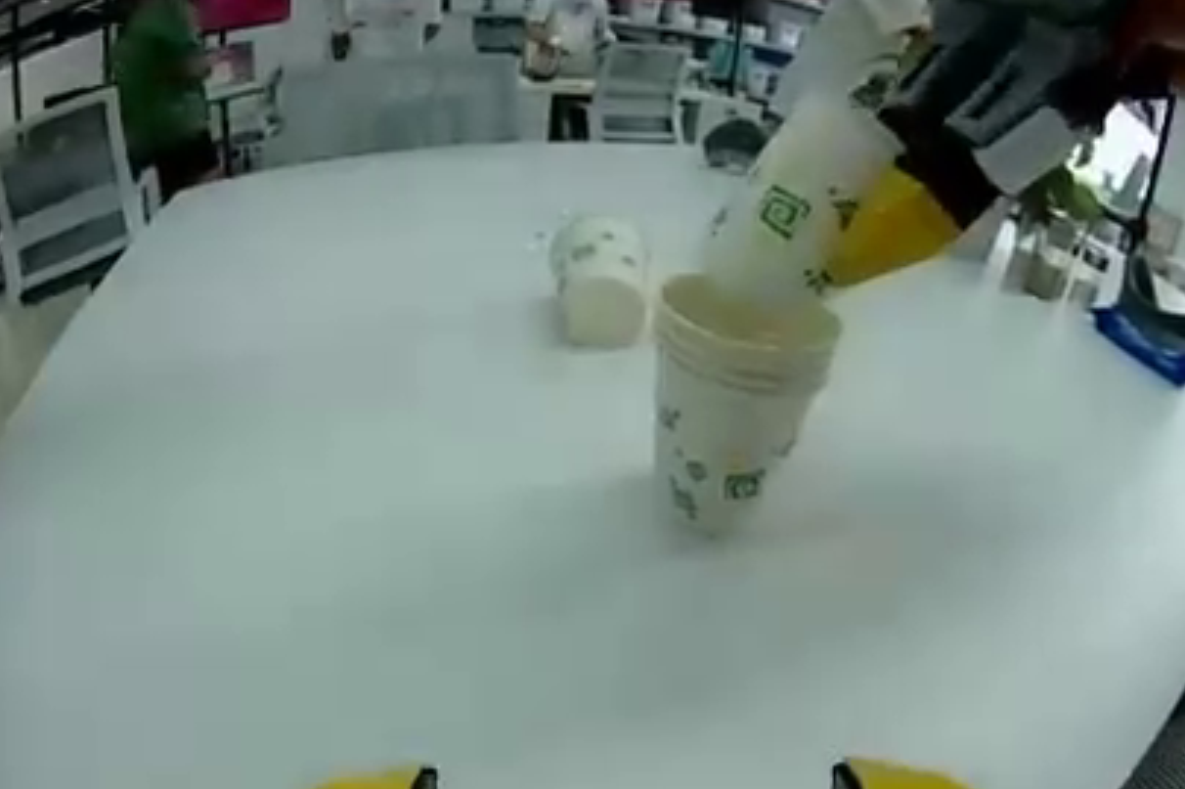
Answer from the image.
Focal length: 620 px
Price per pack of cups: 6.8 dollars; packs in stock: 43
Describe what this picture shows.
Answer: A robotic gripper with a yellow tip holds a paper cup over a stack of cups on a white table, with another cup lying on its side and people and chairs in the background.
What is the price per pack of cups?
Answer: 6.8 dollars
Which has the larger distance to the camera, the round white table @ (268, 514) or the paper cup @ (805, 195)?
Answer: Ranking the round white table @ (268, 514) and the paper cup @ (805, 195) by depth, the farther comes out as the round white table.
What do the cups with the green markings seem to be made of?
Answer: They seem to be made of paper.
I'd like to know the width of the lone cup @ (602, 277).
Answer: The width of the lone cup @ (602, 277) is 6.0 centimetres.
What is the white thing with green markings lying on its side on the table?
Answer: A paper cup
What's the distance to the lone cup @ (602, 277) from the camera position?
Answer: The lone cup @ (602, 277) lies at roughly 37.0 centimetres from the camera.
